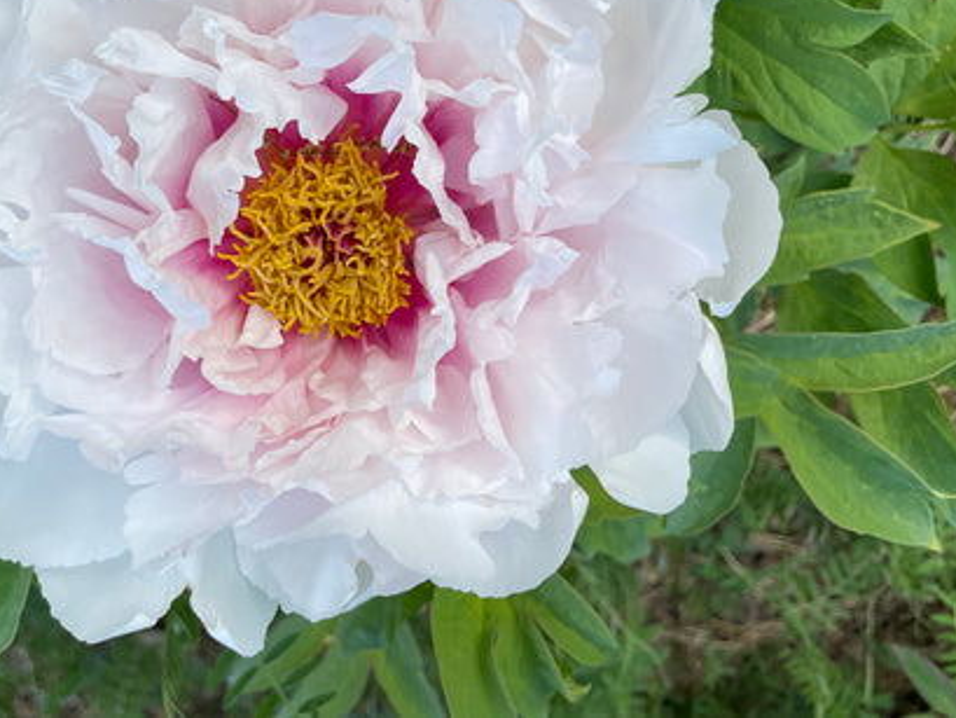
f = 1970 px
Prompt: How far does the flower center crown lie from the point of view of this shot? (Unit: cm)
Response: It's 40.6cm away.

Prompt: Give the depth of the green leaf at (x=873, y=351) relative to the camera. (Unit: cm)
Response: I'd estimate 44.1cm.

Prompt: the camera and the spot at (x=548, y=468) less than 20cm apart? Yes or no?
Response: no

Prompt: distance from camera to the spot at (x=319, y=368)? (Unit: cm)
Response: That's 41.3cm.

Prompt: How far does the camera sit from the spot at (x=433, y=520)? (Unit: cm)
Response: I'd say 38.0cm.

Prompt: What is the distance between the camera and the spot at (x=337, y=235)? (Unit: cm)
Response: It's about 40.5cm away.

